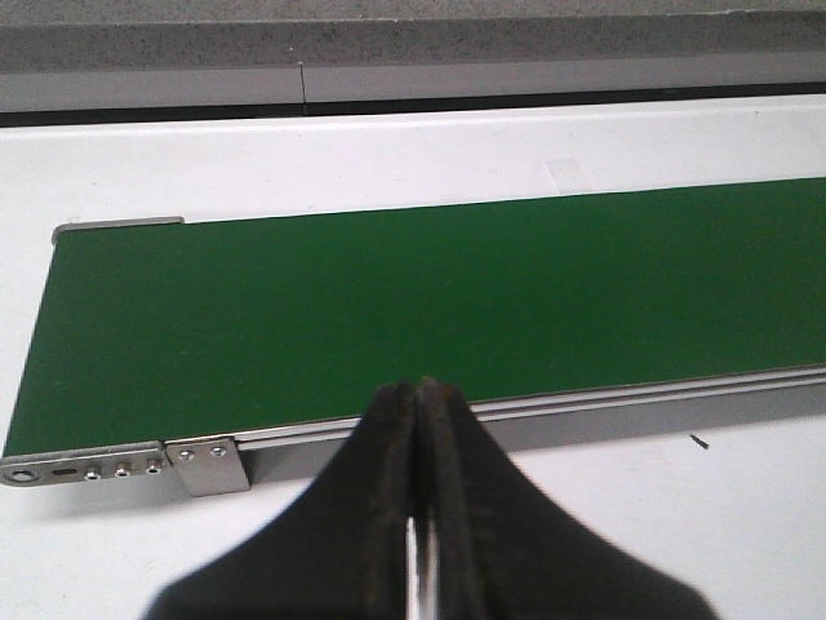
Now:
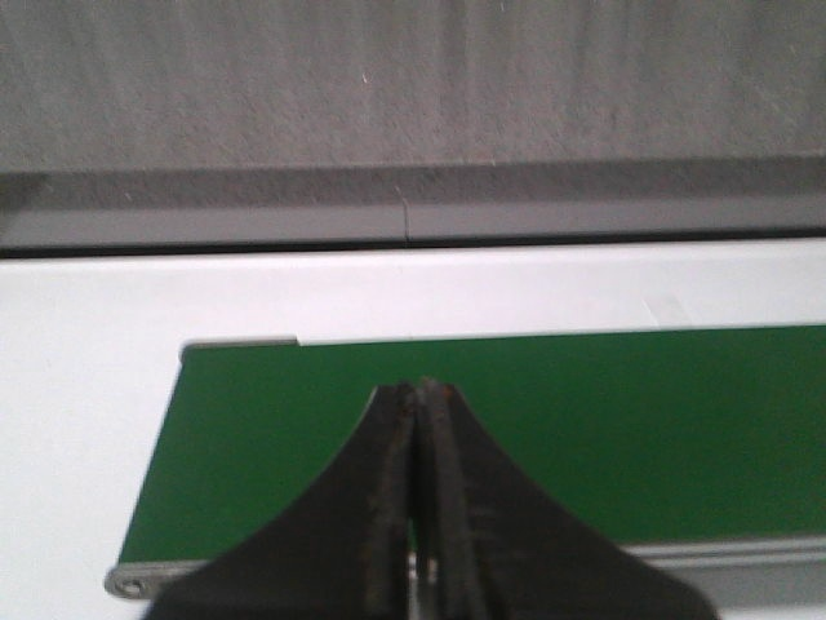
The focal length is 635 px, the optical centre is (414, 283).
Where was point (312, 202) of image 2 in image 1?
[195, 63]
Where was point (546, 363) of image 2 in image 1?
[448, 234]
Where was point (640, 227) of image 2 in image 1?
[547, 90]
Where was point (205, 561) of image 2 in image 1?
[101, 449]
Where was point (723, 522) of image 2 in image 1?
[608, 376]
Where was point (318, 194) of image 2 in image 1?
[200, 54]
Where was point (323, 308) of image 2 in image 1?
[216, 183]
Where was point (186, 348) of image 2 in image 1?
[59, 229]
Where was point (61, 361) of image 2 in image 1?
out of view
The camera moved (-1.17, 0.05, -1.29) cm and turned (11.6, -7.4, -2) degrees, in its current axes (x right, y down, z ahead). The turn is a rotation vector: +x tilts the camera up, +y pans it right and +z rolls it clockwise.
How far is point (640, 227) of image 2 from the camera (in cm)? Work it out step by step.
In image 1: (547, 90)
Lens distortion: small
With the camera's turn undone = (547, 90) rotated by (-11.6, 7.4, 2) degrees = (633, 226)
Shift in x = 633 − 640 = -7 px, too small to triangulate
Estimated depth ≈ 62.3 cm
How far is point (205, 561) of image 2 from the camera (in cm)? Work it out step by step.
In image 1: (101, 449)
Lens distortion: small
With the camera's turn undone = (101, 449) rotated by (-11.6, 7.4, 2) degrees = (171, 572)
Shift in x = 171 − 205 = -34 px
Pixels from centre = 171 − 414 = -243 px
Depth = (focal length × move right − pixels from centre × move ahead) ÷ shift = (635 × (-1.17) − (-243) × (-1.29)) ÷ (-34) = (-742.95 − 313.47) ÷ (-34) = -1056.42 ÷ (-34) = 31.1 cm
